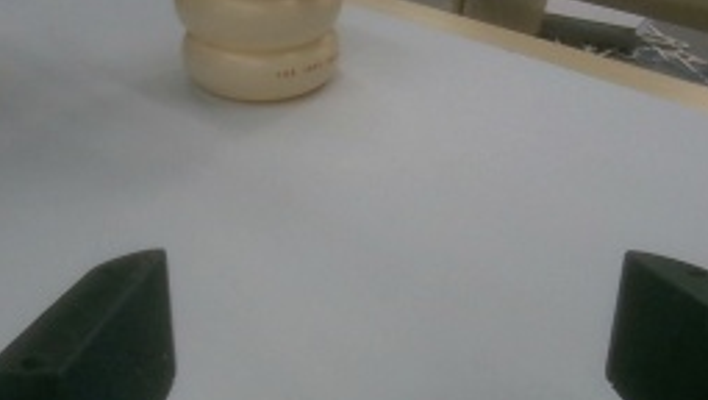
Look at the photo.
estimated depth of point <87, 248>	26.6 centimeters
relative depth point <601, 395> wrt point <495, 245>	-6.6 centimeters
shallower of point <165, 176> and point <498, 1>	Point <165, 176>
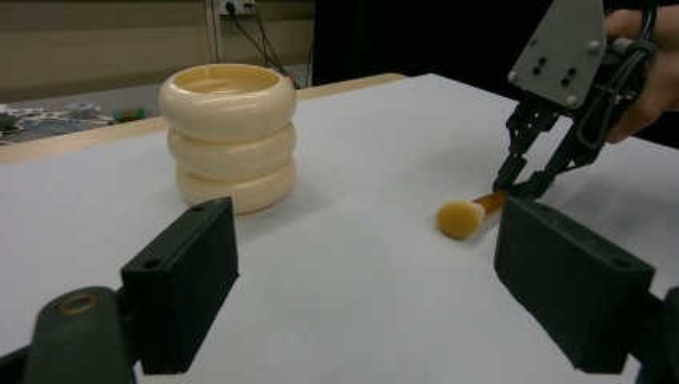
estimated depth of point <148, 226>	26.6 centimeters
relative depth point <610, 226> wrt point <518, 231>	22.7 centimeters
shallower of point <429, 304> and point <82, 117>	Point <429, 304>
